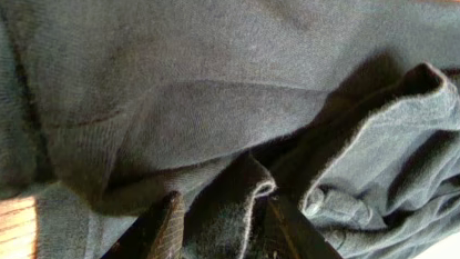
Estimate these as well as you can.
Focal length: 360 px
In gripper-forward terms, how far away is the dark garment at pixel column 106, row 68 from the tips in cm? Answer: Roughly 1.3 centimetres
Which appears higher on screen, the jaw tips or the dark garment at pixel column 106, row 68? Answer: The dark garment at pixel column 106, row 68
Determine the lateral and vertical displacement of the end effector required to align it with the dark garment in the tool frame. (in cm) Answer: 3.0 centimetres left, 3.5 centimetres up
